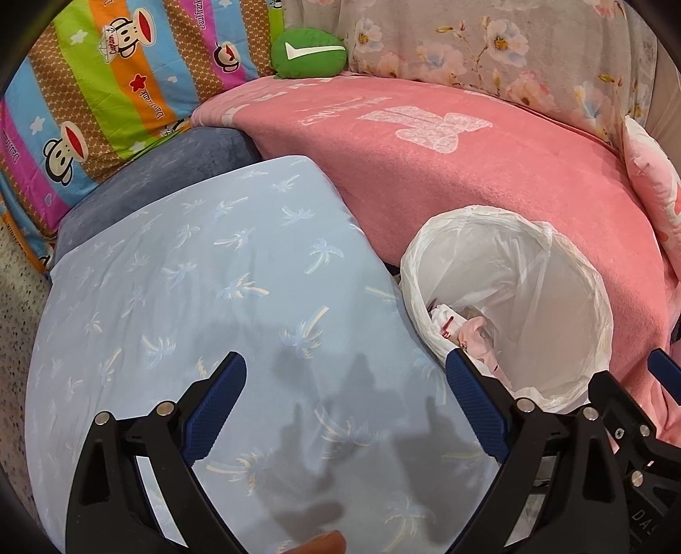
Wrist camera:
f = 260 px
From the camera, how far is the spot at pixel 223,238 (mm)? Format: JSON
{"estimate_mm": 312}
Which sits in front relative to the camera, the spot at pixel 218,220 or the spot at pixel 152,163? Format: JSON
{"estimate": "spot at pixel 218,220"}
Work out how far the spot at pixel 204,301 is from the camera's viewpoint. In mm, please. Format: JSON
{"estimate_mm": 249}
